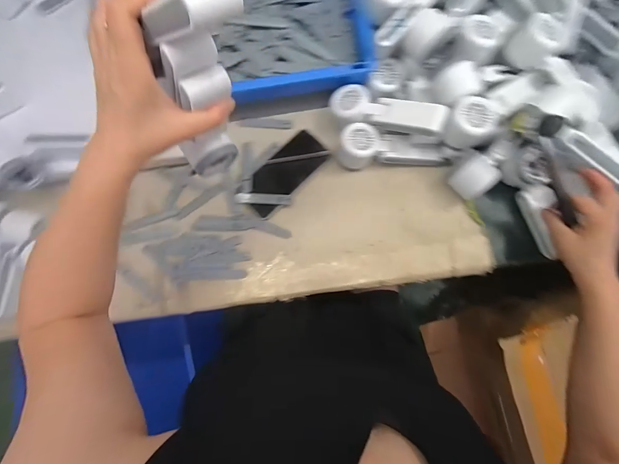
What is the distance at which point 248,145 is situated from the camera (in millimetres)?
525

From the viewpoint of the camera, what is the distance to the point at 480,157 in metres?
0.447

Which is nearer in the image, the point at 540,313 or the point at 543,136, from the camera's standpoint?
the point at 543,136

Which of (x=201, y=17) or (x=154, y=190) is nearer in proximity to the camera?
(x=201, y=17)

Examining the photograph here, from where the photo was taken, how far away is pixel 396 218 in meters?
0.487

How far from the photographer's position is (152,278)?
19.00 inches

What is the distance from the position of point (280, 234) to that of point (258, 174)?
0.103m

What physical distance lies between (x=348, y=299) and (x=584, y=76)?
525 mm

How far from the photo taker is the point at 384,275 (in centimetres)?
47.2

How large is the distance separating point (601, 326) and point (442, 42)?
16.06 inches

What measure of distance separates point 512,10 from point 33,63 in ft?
2.474

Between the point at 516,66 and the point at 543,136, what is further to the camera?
the point at 516,66

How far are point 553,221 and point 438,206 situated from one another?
0.482 ft

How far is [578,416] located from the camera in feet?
1.171

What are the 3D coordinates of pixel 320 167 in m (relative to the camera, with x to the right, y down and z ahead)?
(0.019, -0.107, 0.506)

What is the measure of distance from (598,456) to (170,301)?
1.847ft

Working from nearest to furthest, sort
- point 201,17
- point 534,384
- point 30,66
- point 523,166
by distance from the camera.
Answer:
point 201,17, point 523,166, point 30,66, point 534,384

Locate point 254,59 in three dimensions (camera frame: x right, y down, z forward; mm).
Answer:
(-84, -262, 466)

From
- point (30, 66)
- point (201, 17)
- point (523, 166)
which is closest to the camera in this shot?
point (201, 17)

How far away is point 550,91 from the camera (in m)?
0.433

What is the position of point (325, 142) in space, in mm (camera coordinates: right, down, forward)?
(27, -149, 511)

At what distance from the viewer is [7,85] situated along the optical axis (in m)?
0.499

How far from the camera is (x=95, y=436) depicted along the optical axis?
0.744ft
